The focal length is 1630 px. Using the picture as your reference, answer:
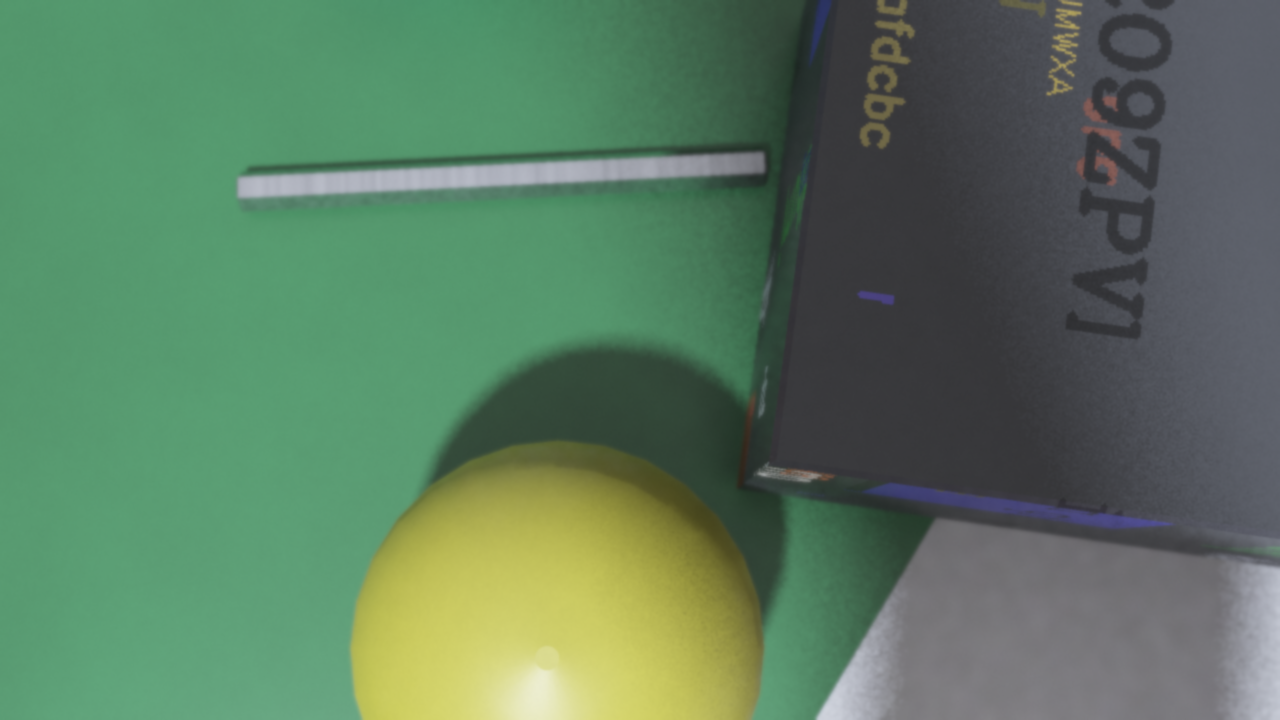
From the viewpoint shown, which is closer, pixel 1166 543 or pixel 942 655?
pixel 1166 543

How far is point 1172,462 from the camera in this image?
0.192 m

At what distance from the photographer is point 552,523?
205mm

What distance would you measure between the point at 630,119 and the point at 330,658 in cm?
9.8

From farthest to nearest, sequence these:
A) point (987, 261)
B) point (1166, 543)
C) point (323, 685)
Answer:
point (323, 685)
point (1166, 543)
point (987, 261)

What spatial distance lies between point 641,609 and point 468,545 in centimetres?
2.3

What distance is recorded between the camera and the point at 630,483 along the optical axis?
0.214 meters

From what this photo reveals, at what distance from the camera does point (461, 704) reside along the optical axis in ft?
0.656

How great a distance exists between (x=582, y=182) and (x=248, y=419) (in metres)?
0.065

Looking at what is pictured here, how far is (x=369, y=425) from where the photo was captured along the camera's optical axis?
259 mm

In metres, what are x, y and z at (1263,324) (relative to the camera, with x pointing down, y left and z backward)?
(-0.004, -0.074, -0.194)

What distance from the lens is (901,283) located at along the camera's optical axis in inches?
7.65

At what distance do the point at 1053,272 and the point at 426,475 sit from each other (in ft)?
0.355

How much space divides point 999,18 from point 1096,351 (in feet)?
0.138

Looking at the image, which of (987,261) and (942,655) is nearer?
(987,261)

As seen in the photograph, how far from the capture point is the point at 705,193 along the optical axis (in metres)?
0.263

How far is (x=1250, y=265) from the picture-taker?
0.194 m

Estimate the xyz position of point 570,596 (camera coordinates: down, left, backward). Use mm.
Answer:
(29, 9, -200)

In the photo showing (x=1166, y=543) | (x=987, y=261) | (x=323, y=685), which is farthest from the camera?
(x=323, y=685)

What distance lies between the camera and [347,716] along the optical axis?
25.3 cm

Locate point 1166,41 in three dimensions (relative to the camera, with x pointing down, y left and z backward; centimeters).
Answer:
(-3.9, -6.4, -19.8)

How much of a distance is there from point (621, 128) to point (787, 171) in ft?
0.116
